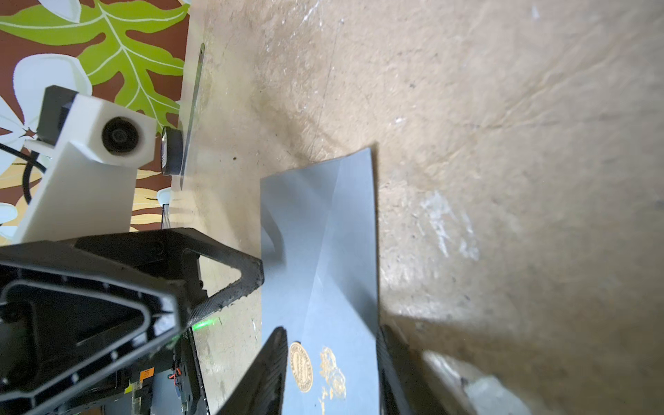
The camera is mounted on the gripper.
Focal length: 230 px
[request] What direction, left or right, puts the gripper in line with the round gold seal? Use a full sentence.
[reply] The side of the gripper that the round gold seal is on is the left.
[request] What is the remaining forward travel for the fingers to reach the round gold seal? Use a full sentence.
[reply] Depth-wise, along the approach, the round gold seal lies in front of the fingers by 2.5 centimeters.
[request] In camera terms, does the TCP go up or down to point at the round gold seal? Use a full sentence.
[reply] To point right at the round gold seal, the image-frame shift for the gripper is down.
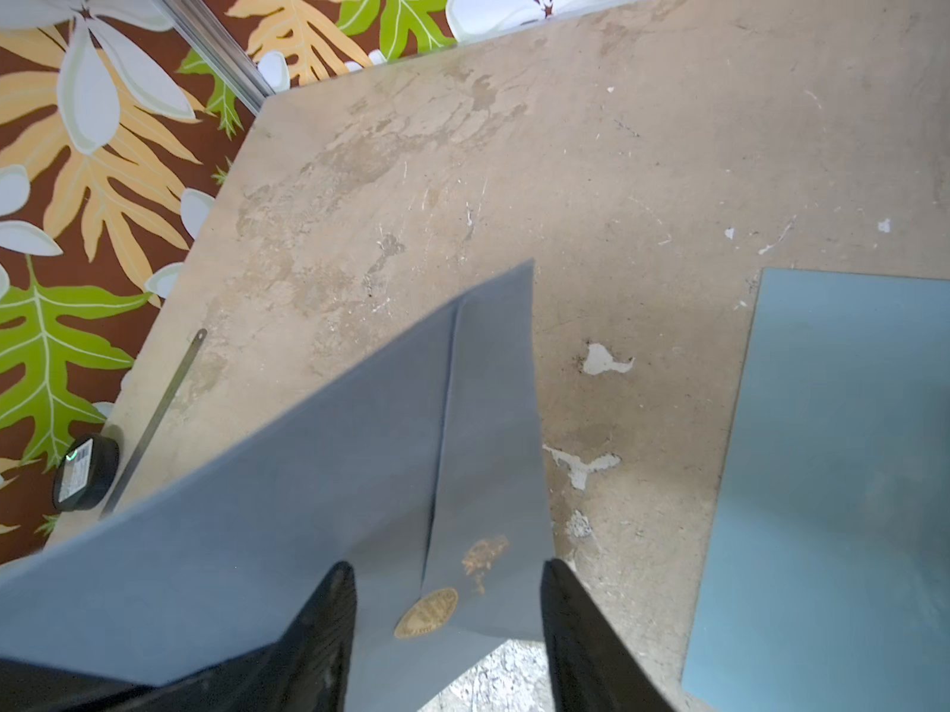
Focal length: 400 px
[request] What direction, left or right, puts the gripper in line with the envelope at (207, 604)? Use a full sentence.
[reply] The side of the gripper that the envelope at (207, 604) is on is the left.
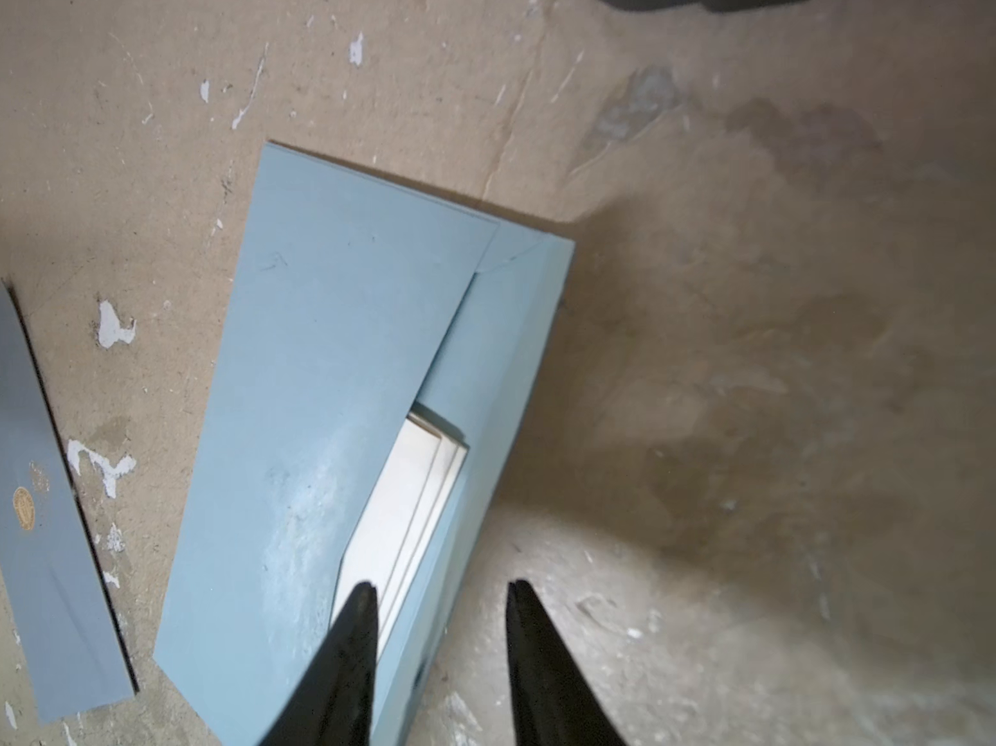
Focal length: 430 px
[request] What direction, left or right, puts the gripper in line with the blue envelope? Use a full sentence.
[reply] The side of the gripper that the blue envelope is on is the left.
